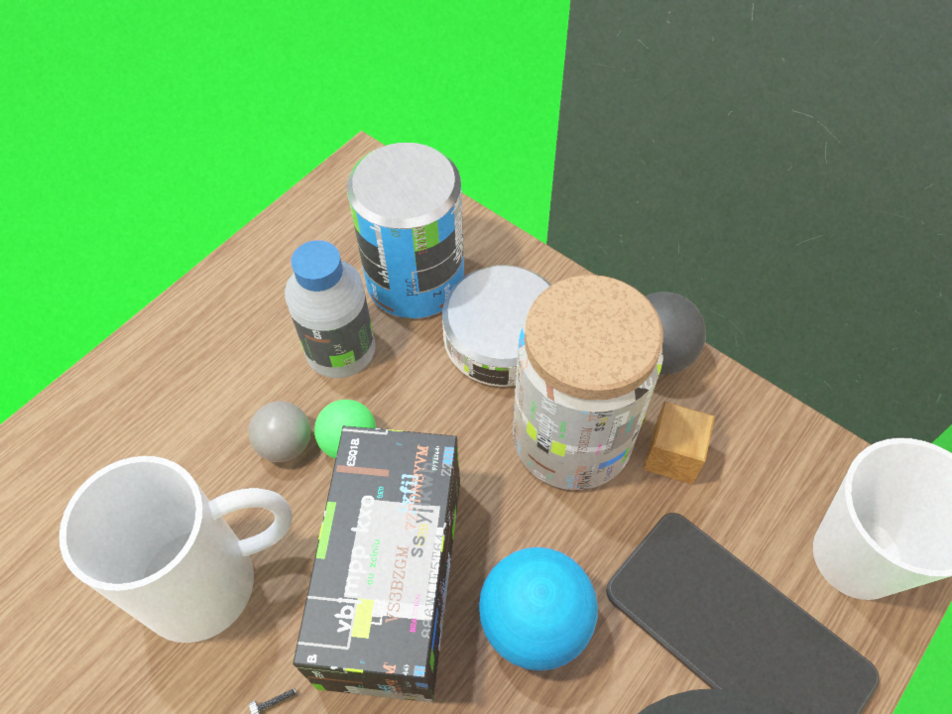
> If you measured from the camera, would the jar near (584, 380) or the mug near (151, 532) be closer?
The jar.
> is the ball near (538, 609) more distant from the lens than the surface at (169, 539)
Nope.
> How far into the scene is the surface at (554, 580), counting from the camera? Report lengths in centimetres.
About 45.2 centimetres.
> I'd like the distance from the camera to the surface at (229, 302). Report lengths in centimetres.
About 62.7 centimetres.
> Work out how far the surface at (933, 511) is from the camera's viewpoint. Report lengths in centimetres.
About 48.8 centimetres.
